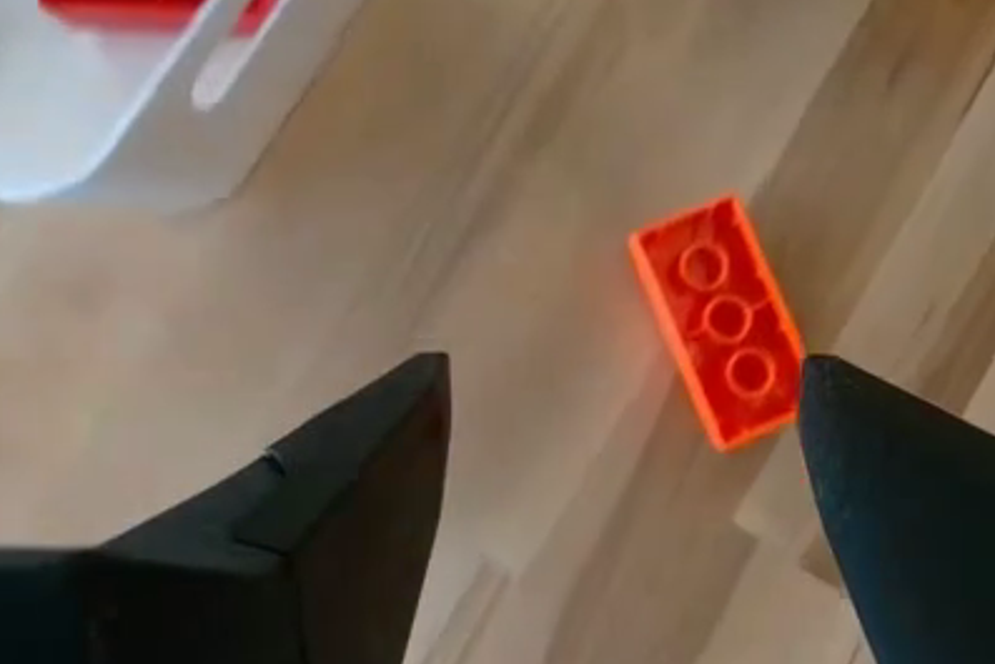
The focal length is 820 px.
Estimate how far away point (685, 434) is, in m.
0.241
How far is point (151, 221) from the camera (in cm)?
24.6
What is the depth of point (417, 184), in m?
0.248
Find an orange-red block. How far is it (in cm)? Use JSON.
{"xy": [718, 319], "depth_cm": 22.6}
